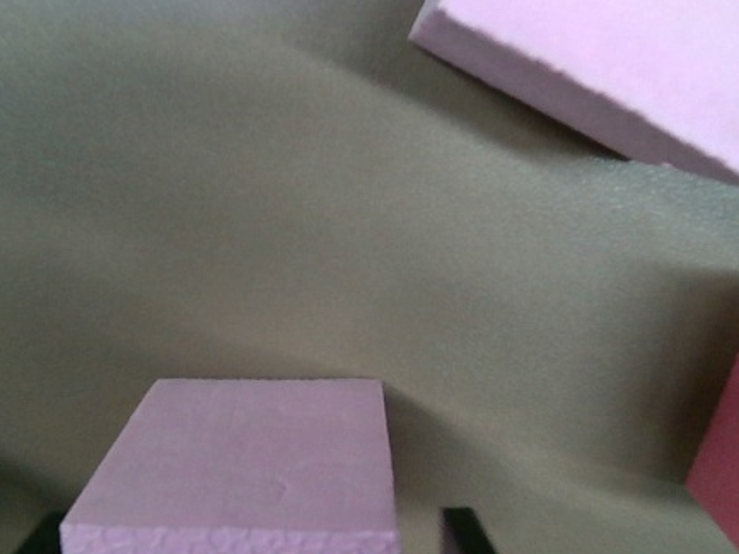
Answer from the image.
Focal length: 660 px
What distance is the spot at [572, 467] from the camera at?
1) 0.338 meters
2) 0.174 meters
2
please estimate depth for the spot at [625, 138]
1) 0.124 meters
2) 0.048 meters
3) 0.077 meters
1
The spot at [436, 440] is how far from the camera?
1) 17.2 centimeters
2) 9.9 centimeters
1
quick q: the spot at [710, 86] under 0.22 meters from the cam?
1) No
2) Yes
2
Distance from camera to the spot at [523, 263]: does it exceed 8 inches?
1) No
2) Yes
1
